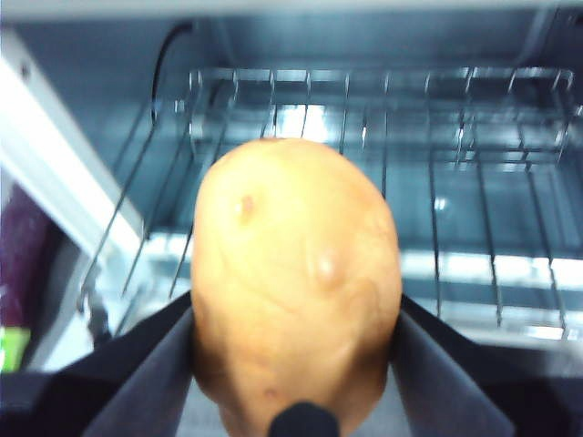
- I want to know how far the potato seen at (296, 274) is from the surface at (358, 364). Report lengths in mm. Just the number.
= 27
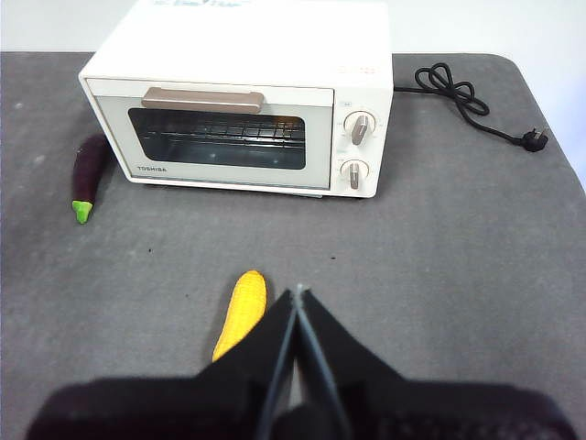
- I want to know how far the purple eggplant seen at (87, 175) is from the yellow corn cob seen at (241, 313). Report lengths in mm. Just the number.
= 339
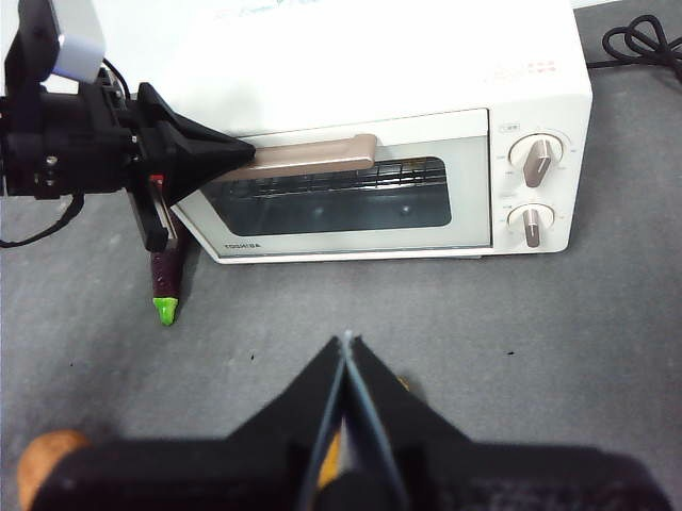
- I want to know how far the potato seen at (46, 457) is from the surface at (425, 414). Report lengths in mm. Just the number.
= 445
